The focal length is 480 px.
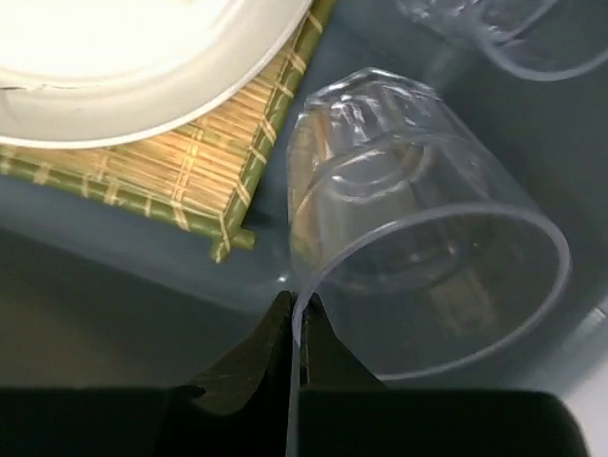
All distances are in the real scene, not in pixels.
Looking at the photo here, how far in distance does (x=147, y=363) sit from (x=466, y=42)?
0.214m

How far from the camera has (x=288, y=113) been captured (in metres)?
0.233

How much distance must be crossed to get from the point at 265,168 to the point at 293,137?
23 millimetres

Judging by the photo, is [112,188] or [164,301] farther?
[164,301]

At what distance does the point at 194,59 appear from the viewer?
188 mm

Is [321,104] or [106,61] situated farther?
[321,104]

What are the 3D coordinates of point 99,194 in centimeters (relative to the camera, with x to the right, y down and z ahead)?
(-9.3, -1.5, 22.2)

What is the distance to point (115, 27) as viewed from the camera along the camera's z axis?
0.183 metres

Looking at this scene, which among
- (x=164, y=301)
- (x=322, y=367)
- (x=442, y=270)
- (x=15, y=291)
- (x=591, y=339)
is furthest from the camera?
(x=591, y=339)

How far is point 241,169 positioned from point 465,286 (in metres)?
0.116

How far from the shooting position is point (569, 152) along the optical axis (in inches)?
11.65

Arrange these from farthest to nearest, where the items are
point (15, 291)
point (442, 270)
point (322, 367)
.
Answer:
point (15, 291), point (442, 270), point (322, 367)

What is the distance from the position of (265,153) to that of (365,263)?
0.263 feet

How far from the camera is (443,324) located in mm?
178

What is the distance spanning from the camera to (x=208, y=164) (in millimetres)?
227

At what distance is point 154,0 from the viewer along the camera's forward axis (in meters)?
0.181

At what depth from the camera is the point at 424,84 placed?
0.243m

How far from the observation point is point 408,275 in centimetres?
18.4

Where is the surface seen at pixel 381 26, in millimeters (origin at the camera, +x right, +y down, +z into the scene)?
(37, -96, 228)

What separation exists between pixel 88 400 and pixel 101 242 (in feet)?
0.737

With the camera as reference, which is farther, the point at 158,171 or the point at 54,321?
the point at 158,171

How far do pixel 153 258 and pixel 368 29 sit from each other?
0.157 metres

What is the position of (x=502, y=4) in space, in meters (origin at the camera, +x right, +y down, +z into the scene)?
(0.094, -0.106, 0.225)
